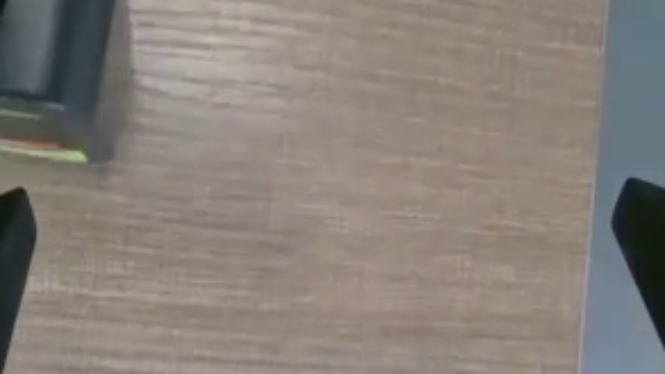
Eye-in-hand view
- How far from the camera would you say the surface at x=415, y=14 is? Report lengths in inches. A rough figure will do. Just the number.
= 9
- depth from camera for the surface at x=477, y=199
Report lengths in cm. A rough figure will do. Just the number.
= 24
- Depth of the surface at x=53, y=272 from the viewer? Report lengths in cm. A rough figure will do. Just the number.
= 21
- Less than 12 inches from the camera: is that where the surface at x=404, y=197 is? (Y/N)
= Y.
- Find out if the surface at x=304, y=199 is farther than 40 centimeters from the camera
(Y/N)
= N.
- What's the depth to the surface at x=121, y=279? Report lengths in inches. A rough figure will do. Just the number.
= 8
